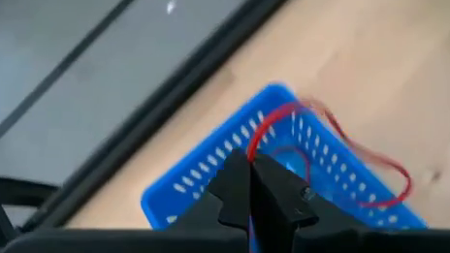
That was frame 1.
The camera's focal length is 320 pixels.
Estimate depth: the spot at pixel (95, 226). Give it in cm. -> Around 26.1 cm
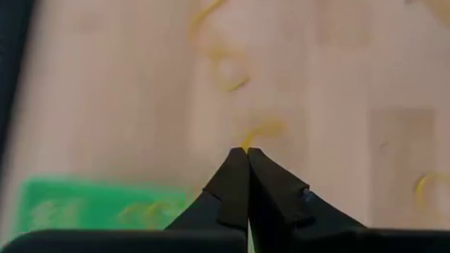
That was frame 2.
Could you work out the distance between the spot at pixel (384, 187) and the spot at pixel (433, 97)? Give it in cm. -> Around 7.8 cm
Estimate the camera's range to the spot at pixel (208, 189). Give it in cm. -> Around 7.5 cm
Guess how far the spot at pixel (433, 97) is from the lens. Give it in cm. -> Around 23.5 cm
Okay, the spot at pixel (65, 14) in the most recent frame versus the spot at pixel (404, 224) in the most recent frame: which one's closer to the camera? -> The spot at pixel (404, 224) in the most recent frame
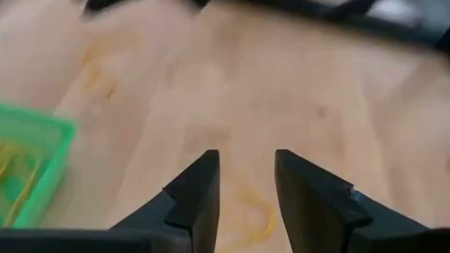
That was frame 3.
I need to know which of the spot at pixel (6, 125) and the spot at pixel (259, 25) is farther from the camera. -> The spot at pixel (259, 25)
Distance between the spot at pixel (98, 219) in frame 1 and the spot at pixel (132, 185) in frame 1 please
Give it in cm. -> Around 4.1 cm
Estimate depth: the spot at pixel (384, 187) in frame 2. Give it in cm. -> Around 23.0 cm
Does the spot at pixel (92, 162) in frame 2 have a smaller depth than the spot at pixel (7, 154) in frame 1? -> Yes
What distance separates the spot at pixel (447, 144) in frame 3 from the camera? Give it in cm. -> Around 42.1 cm
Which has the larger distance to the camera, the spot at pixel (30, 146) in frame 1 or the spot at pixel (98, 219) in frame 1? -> The spot at pixel (30, 146) in frame 1
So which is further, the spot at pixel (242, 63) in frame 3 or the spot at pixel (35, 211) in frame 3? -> The spot at pixel (242, 63) in frame 3
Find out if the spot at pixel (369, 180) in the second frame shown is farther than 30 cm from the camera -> No
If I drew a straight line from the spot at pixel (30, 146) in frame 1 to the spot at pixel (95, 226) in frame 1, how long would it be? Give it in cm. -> Around 141.3 cm
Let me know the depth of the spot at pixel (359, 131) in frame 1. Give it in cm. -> Around 22.0 cm
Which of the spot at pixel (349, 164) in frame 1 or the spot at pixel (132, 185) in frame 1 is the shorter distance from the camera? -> The spot at pixel (349, 164) in frame 1
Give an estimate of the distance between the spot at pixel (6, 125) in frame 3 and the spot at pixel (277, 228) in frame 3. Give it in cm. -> Around 25.4 cm
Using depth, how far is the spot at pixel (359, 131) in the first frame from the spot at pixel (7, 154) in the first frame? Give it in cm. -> Around 167.6 cm
